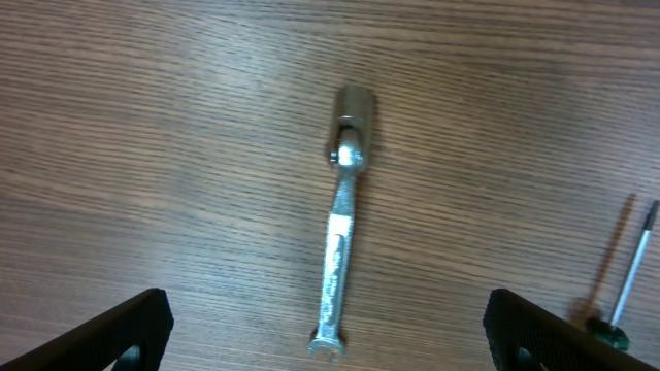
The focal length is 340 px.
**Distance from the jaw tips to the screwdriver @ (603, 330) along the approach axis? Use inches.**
1.7 in

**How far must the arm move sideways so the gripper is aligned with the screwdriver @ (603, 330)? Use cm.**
right by 13.3 cm

